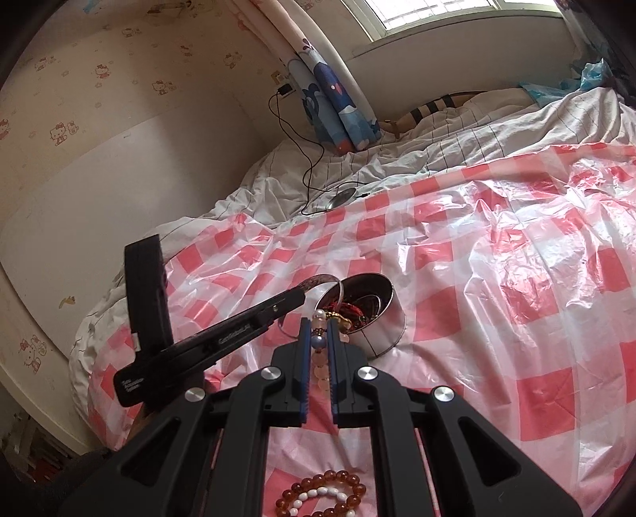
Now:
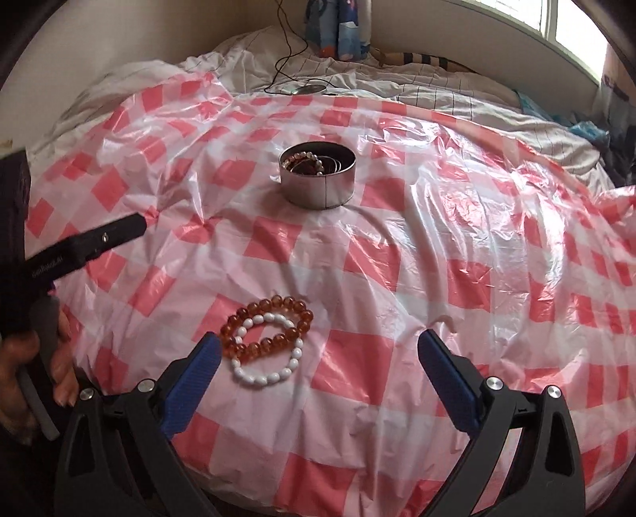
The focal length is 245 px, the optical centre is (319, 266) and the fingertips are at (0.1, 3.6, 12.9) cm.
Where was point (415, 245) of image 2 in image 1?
[479, 373]
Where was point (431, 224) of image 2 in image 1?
[494, 337]
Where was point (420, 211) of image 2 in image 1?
[481, 322]
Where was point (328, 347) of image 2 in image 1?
out of view
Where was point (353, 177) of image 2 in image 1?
[399, 307]
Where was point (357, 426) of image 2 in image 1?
out of view
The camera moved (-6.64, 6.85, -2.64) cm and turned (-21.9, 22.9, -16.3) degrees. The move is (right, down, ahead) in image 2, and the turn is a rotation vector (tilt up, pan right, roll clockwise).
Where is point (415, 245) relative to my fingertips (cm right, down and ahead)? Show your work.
Same point in image 1: (479, 373)
Lens distortion: too large to triangulate
Estimated depth ≈ 24.5 cm
Right of the camera ≈ 10.2 cm
Down from the camera ≈ -2.3 cm
From the fingertips = (right, down, depth) - fingertips = (10.2, -2.3, 24.5) - (0.1, 3.6, 12.9) = (10.1, -5.9, 11.6) cm
Between the fingers? no
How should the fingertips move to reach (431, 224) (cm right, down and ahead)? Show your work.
Same point in image 1: (494, 337)
Lens distortion: too large to triangulate
Estimated depth ≈ 25.6 cm
Right of the camera ≈ 12.7 cm
Down from the camera ≈ -4.8 cm
From the fingertips = (right, down, depth) - fingertips = (12.7, -4.8, 25.6) - (0.1, 3.6, 12.9) = (12.6, -8.4, 12.7) cm
Between the fingers? no
